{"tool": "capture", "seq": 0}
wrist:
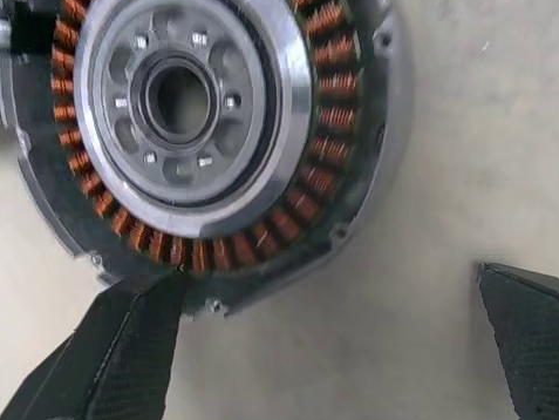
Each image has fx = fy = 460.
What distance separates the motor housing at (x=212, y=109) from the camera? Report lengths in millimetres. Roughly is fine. 91mm
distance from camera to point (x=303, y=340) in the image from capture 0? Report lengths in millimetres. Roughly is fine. 113mm
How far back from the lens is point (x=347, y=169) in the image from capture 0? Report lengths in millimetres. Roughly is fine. 89mm
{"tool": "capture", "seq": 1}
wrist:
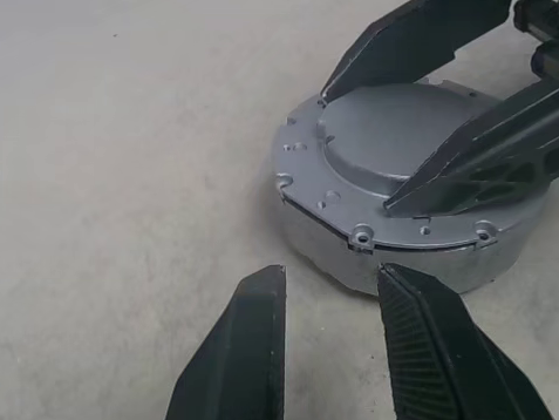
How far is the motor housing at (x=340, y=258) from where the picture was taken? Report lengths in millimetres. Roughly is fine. 137mm
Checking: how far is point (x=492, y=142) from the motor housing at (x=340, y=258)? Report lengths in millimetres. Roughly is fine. 52mm
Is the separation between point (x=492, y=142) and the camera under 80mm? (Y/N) N
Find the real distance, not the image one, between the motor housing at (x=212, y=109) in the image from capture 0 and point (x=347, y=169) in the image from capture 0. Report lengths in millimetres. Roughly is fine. 29mm
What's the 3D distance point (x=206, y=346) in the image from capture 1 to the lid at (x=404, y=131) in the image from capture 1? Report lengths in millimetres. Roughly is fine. 103mm
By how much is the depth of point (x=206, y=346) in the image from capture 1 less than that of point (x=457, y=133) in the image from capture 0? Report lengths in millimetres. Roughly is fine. 24mm
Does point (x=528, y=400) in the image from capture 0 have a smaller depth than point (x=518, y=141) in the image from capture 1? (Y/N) Y
